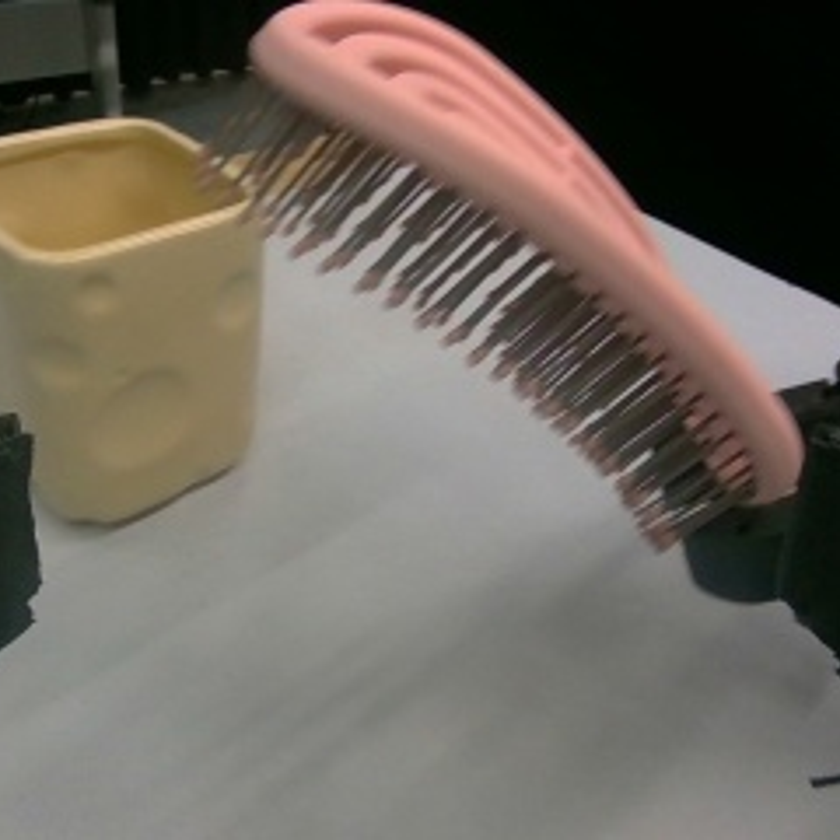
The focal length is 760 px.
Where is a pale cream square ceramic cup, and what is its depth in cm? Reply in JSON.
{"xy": [103, 253], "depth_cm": 19.8}
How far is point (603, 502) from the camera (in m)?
0.306
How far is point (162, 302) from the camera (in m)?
0.218
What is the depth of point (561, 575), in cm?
27.5
